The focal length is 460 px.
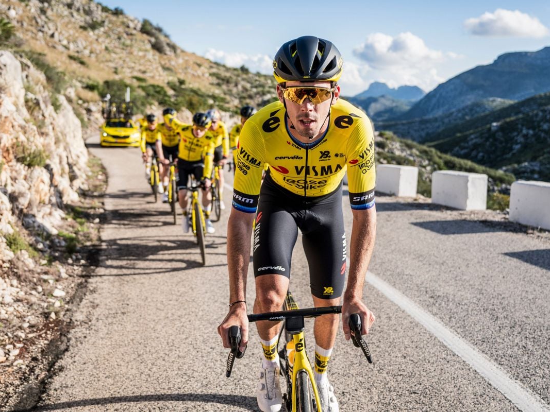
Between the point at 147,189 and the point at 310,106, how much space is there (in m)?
11.3

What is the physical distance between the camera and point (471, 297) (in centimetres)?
511

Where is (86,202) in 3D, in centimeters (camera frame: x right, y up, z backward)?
(-438, 9, -1053)

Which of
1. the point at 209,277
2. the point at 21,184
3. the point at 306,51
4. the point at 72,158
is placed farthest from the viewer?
the point at 72,158

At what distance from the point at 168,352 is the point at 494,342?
2843 mm

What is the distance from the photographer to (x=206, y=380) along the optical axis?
3.49 meters

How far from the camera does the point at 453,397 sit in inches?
126

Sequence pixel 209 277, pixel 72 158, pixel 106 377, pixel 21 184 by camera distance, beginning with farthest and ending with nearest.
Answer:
1. pixel 72 158
2. pixel 21 184
3. pixel 209 277
4. pixel 106 377

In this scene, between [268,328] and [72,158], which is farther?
[72,158]

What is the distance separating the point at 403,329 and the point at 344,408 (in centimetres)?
146

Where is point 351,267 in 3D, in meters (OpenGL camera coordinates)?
(0.40, -0.32, -2.38)

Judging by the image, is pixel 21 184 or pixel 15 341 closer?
pixel 15 341

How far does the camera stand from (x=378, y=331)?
4.33 m

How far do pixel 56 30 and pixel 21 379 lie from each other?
60.3 metres

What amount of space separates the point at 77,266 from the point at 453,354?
498 centimetres

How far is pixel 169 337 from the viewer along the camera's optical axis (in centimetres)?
427

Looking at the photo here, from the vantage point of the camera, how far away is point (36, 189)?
25.3 ft

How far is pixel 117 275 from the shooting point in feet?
19.9

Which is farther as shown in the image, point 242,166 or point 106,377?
point 106,377

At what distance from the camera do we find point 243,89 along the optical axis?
6823 centimetres

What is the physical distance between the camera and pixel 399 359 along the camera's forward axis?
3762 mm

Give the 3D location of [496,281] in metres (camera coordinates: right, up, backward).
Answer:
(2.73, -0.93, -5.67)

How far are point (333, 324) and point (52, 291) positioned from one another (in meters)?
3.91
